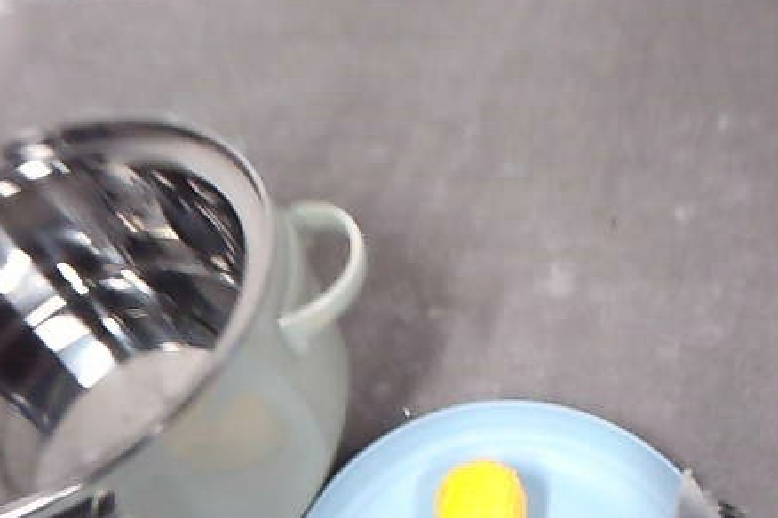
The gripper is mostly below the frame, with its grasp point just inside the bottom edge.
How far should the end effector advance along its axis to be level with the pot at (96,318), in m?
about 0.325m
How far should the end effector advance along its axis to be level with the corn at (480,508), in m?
about 0.190m
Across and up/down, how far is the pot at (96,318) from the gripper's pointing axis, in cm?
left: 17.7cm and down: 7.3cm
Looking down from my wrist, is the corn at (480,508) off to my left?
no
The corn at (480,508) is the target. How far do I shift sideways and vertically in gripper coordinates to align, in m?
right: 0.034m and down: 0.117m
